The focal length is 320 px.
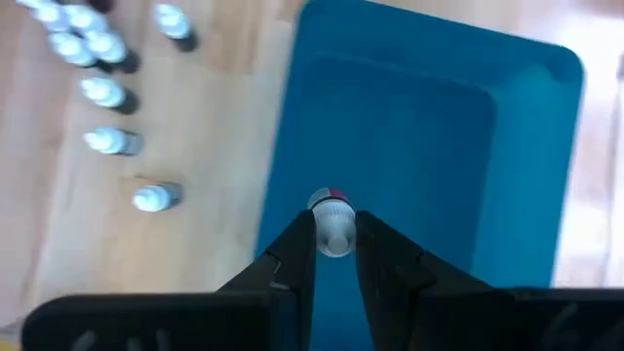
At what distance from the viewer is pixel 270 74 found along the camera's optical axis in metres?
0.251

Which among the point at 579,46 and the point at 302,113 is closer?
the point at 302,113

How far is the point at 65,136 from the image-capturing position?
23.8cm

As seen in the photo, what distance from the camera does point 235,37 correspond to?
0.818 ft

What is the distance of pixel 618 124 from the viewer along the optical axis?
272 mm

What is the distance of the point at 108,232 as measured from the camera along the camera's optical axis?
23.9 centimetres

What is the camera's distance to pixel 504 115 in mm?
254

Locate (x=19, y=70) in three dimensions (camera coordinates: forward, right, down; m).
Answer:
(0.237, -0.219, -0.078)

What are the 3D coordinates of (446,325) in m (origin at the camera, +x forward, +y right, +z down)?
(0.049, 0.021, 0.024)

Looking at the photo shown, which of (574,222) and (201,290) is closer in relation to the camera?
(201,290)

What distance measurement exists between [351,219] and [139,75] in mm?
219

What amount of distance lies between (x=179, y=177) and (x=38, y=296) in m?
0.136

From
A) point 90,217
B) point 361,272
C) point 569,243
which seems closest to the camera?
point 361,272

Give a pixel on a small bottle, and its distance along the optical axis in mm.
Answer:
[332,219], 106 mm

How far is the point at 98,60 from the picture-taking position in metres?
0.221

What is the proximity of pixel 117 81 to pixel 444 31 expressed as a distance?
23.9cm

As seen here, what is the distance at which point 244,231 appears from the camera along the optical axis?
247 millimetres

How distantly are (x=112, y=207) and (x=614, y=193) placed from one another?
41.4 centimetres
